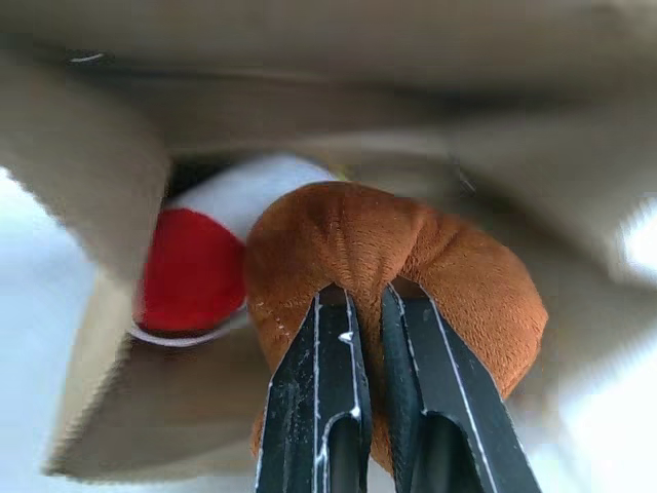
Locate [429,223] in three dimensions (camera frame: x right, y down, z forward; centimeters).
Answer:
(3.0, -0.7, 11.6)

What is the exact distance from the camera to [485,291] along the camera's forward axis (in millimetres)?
108

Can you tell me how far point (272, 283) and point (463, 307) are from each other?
5.2cm

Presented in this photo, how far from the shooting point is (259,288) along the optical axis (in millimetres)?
118

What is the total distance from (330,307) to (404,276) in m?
0.03

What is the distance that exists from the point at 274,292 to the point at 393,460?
0.06m

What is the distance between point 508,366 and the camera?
102 millimetres

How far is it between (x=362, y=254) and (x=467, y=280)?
0.03 m

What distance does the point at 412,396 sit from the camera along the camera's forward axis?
0.06 m

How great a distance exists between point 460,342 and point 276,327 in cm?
5.2

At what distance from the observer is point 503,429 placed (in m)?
0.06

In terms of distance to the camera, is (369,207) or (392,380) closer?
(392,380)

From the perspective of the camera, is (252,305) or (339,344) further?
(252,305)

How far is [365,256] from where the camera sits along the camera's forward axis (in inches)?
4.16

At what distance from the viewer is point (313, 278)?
0.10 m

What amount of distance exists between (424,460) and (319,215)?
6.9 centimetres

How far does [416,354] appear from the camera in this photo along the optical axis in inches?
2.61

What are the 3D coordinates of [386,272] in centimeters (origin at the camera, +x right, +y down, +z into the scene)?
(1.6, 0.7, 10.1)

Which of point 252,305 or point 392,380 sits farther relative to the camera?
point 252,305

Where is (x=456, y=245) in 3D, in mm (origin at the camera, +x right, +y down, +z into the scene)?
(38, 0, 114)

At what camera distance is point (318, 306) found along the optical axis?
80 mm
